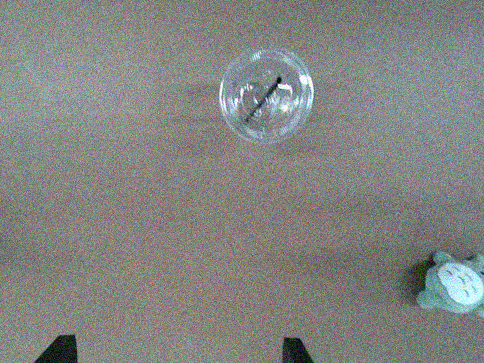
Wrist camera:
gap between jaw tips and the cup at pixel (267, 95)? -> 28.9 centimeters
